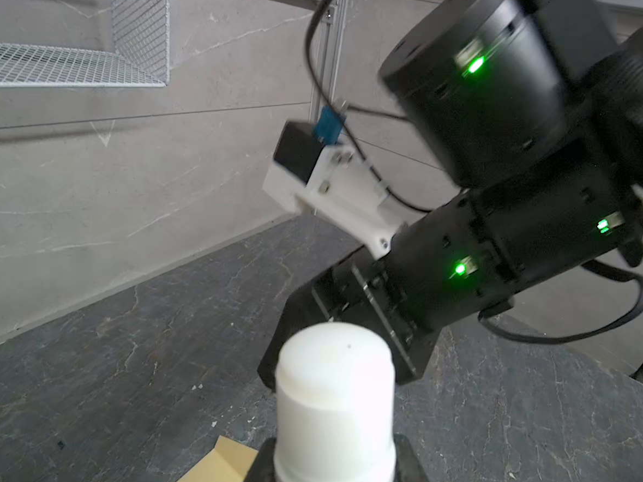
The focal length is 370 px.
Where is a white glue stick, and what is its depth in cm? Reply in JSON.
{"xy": [335, 377], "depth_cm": 6.5}
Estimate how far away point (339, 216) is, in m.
0.209
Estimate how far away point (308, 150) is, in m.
0.206
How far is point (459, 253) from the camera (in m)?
0.177
